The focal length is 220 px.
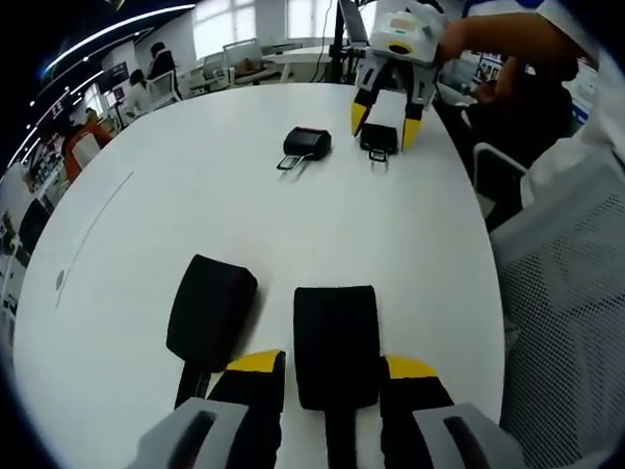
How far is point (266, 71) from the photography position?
2.055 m

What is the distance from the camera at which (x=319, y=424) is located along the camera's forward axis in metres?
0.097

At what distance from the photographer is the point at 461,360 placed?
4.41 inches

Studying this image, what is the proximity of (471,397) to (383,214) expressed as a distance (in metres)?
0.176

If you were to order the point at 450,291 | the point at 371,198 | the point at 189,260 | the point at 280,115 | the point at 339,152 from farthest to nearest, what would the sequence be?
1. the point at 280,115
2. the point at 339,152
3. the point at 371,198
4. the point at 189,260
5. the point at 450,291

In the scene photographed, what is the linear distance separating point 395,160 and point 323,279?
185mm

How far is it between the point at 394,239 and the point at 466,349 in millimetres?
110

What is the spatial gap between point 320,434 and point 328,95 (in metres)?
0.549

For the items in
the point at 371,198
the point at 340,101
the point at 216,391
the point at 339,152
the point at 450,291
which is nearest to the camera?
the point at 216,391

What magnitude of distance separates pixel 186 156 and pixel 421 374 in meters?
0.377

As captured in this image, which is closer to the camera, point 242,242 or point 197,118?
point 242,242

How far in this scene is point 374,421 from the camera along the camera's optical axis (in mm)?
95

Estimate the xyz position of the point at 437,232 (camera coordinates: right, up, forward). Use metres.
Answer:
(0.117, 0.004, 0.183)

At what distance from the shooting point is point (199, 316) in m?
0.115

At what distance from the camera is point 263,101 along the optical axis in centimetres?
41.5

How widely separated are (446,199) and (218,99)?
0.594 m

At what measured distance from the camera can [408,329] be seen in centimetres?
13.2

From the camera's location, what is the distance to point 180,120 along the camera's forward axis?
423mm

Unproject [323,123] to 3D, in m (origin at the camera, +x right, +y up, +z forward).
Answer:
(0.016, 0.180, 0.322)

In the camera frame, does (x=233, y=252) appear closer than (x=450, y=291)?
No

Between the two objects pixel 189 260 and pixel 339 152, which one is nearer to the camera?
pixel 189 260

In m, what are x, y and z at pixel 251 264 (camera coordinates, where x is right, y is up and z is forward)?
(-0.049, -0.024, 0.170)

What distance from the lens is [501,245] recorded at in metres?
0.169
